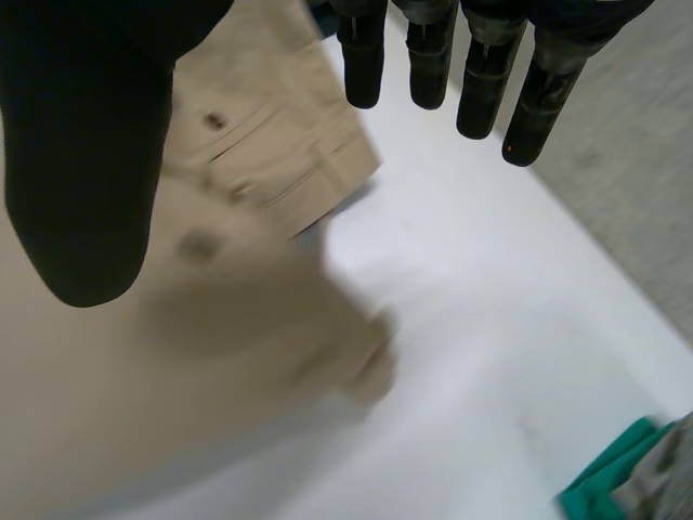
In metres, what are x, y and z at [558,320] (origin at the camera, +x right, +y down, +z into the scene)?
(0.232, 0.069, 0.458)

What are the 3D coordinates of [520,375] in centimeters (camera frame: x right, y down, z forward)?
(15.9, 10.7, 38.1)

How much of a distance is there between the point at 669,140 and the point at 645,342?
265mm

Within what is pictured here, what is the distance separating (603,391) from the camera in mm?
421

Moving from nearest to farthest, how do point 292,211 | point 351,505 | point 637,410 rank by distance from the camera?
point 351,505 < point 292,211 < point 637,410

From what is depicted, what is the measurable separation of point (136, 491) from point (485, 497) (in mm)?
225

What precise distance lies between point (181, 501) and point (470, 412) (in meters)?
0.216

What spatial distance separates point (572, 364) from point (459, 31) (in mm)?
572

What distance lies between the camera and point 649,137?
565 millimetres

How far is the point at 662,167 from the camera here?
563mm

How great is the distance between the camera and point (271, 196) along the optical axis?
36.1 cm

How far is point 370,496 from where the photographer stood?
0.261 meters

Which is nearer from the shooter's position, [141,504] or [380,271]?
[141,504]

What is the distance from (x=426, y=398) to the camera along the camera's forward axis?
322mm

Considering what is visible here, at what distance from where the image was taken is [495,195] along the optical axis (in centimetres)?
55.8

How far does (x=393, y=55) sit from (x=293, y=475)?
628 mm

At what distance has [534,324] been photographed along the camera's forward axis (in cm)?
43.3

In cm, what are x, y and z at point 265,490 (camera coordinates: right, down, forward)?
(-4.3, 13.1, 23.7)

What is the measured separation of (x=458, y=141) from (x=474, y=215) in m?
0.150

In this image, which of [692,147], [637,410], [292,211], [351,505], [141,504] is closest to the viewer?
[141,504]

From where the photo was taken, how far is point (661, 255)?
0.587m

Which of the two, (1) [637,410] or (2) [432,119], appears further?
(2) [432,119]

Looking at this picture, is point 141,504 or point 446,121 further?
point 446,121
